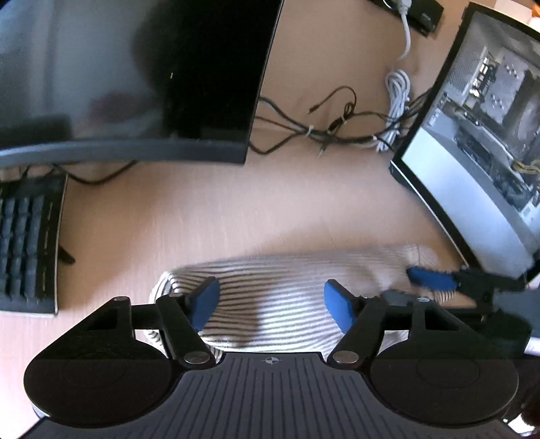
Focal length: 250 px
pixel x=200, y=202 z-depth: 284 millimetres.
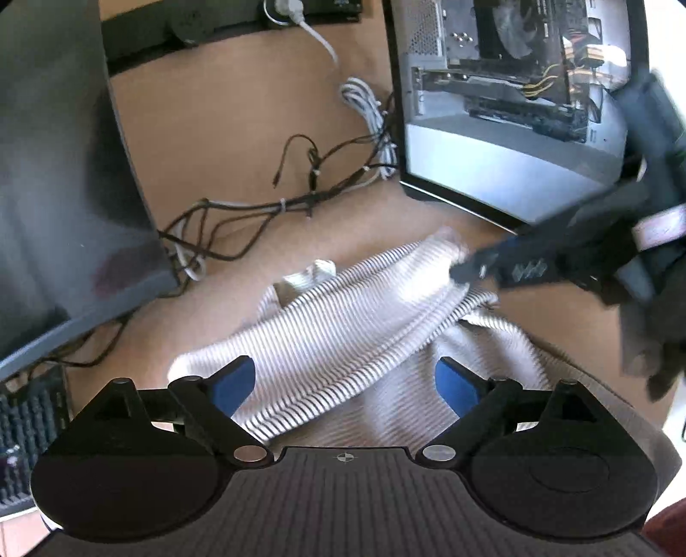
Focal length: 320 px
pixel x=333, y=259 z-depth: 391 millimetres.
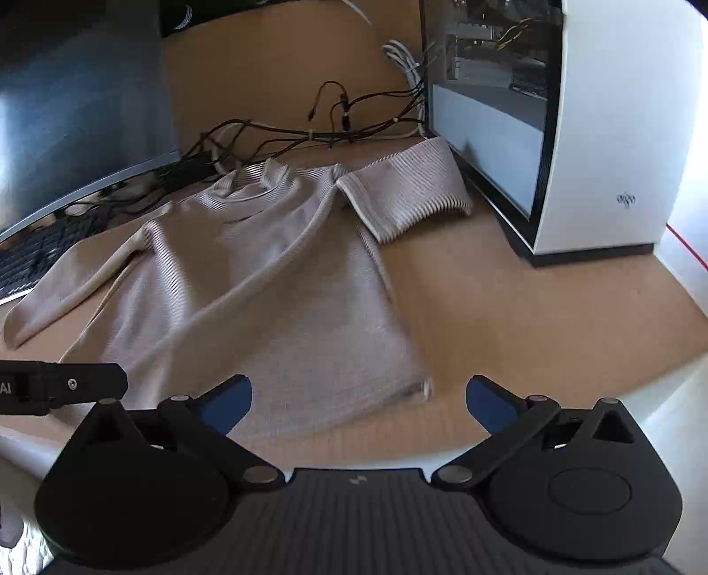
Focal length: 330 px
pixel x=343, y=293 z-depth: 264 millimetres.
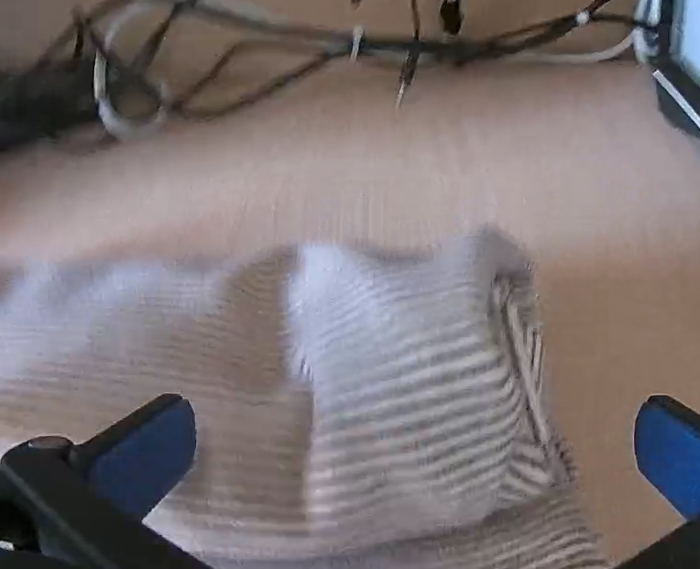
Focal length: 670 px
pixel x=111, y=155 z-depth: 417 millimetres.
